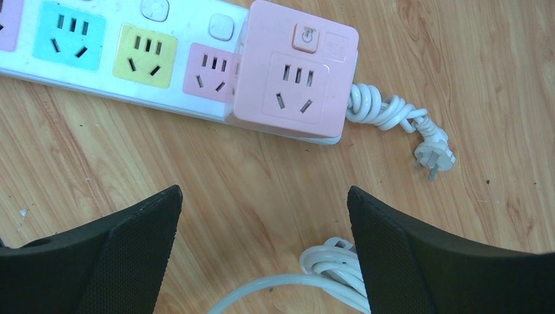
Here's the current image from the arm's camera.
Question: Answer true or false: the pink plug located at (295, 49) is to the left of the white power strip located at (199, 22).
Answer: false

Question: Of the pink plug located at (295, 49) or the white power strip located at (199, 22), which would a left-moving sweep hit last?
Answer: the white power strip

